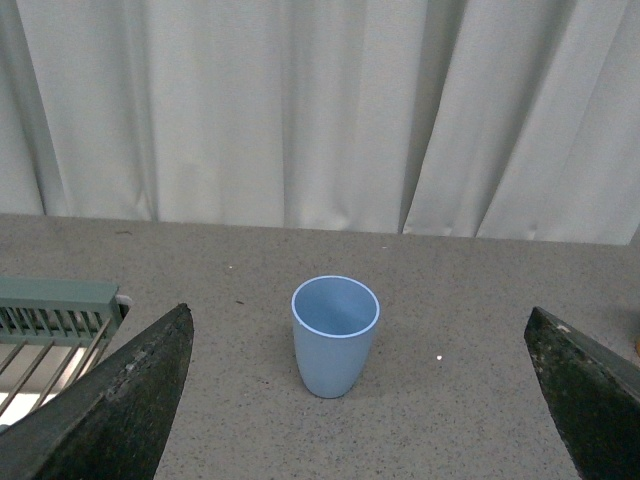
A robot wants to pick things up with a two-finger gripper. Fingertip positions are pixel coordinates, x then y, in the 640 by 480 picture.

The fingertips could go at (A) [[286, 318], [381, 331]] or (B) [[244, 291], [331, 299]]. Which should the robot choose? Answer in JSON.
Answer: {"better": "A", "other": "finger_hits_object"}

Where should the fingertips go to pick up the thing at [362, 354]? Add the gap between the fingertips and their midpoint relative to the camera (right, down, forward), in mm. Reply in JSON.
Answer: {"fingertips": [[286, 321], [381, 332]], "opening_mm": 90, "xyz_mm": [13, 76, 376]}

